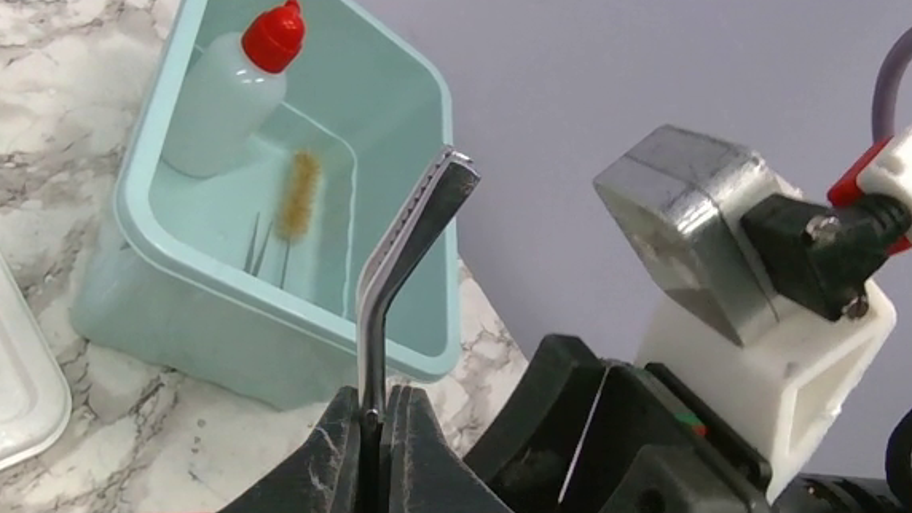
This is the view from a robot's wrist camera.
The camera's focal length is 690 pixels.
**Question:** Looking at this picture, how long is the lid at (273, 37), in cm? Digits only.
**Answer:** 4.4

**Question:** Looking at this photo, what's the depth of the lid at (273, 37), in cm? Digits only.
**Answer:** 44.0

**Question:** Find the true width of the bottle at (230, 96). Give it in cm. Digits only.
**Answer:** 5.6

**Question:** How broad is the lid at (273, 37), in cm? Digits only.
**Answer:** 3.1

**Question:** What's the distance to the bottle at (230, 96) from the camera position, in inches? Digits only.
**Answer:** 18.2

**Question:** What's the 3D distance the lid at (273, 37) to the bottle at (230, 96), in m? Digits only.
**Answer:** 0.051

